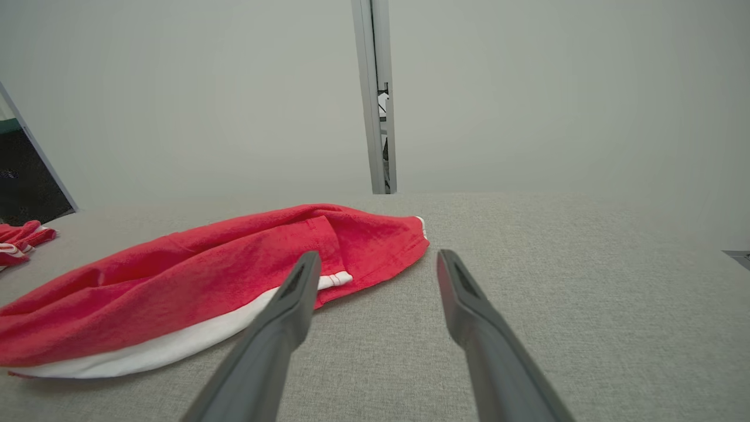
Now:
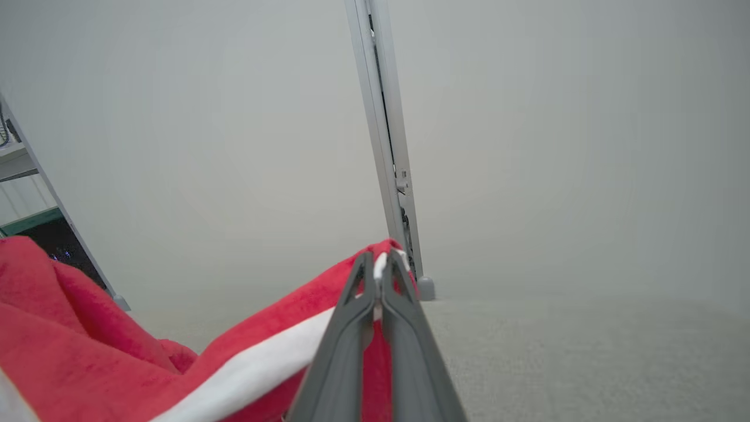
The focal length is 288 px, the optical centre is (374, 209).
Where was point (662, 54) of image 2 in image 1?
out of view
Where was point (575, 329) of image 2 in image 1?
[526, 203]
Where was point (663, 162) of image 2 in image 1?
[610, 91]
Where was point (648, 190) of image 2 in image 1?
[595, 117]
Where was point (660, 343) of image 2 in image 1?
[590, 209]
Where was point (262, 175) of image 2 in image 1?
[245, 91]
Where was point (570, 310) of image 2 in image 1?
[524, 194]
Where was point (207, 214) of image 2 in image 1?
[186, 133]
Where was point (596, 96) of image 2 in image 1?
[561, 25]
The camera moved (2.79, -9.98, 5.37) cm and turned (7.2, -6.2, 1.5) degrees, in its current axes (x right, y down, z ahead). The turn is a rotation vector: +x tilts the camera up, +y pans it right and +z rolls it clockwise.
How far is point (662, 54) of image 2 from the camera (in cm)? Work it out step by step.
In image 1: out of view, so can't triangulate
Depth by eye: about 42.8 cm
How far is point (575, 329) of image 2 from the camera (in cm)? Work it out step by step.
In image 1: (526, 203)
Lens distortion: small
Without the rotation = (526, 203) rotated by (-7.2, 6.2, -1.5) degrees = (570, 235)
Parallax in y = 235 - 329 = -94 px
Pixels from centre = 235 - 209 = 26 px
Depth = (focal length * move down - pixels from centre * move ahead) / parallax = (288 * (-9.98) - 26 * 5.37) / (-94) = (-2874.24 - 139.62) / (-94) = -3013.86 / (-94) = 32.1 cm
